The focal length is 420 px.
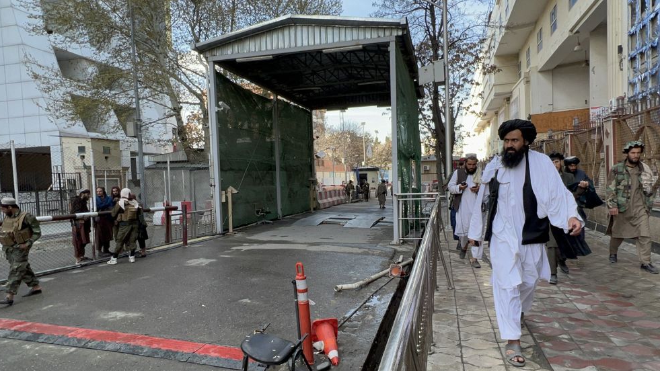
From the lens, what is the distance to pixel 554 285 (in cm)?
527

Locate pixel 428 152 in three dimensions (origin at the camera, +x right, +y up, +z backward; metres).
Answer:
(6.82, 2.26, -28.62)

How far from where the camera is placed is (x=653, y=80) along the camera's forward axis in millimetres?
11294

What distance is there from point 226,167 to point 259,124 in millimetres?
2638

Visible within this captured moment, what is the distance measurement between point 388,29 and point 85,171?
15080 millimetres

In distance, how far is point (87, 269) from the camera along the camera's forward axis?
805 cm

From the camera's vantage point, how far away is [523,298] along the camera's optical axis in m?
3.44

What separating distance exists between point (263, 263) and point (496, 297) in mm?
5263

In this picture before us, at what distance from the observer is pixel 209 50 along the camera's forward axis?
38.6 ft

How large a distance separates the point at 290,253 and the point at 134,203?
10.3ft

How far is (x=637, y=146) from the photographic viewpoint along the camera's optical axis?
565cm

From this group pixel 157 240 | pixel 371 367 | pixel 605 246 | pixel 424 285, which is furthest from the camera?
pixel 157 240

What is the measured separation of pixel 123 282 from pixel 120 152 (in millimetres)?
24206

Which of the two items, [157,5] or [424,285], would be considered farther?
[157,5]

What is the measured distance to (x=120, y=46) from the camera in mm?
19314

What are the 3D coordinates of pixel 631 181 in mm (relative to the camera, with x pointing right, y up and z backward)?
(4352, 53, -5807)

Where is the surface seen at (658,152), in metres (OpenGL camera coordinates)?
(5.61, 0.57, -6.83)

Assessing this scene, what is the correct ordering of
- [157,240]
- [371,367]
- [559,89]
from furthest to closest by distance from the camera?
[559,89] > [157,240] > [371,367]

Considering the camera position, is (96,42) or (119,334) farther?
(96,42)

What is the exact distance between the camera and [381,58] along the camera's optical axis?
43.2 ft

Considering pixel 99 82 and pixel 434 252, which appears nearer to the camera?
pixel 434 252

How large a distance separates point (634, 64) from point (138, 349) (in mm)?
14911

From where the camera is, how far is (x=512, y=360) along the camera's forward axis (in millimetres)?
3136
